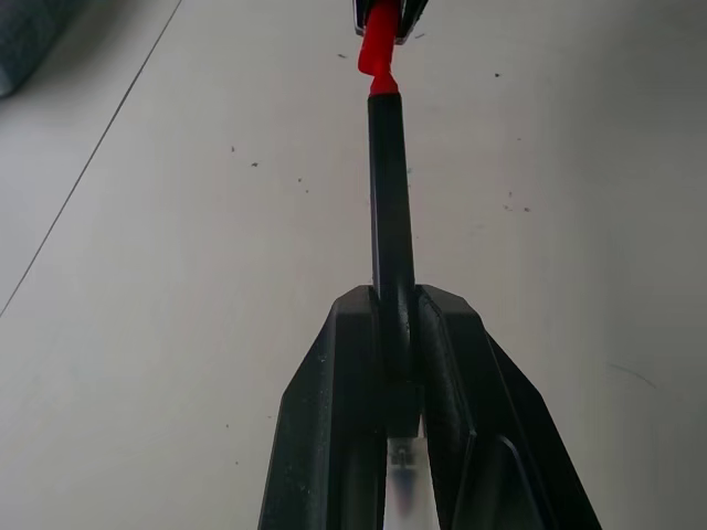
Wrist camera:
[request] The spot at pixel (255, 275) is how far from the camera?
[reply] 17.6 centimetres
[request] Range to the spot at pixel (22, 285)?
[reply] 20.8 centimetres
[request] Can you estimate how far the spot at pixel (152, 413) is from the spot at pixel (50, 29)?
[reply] 28.3 centimetres
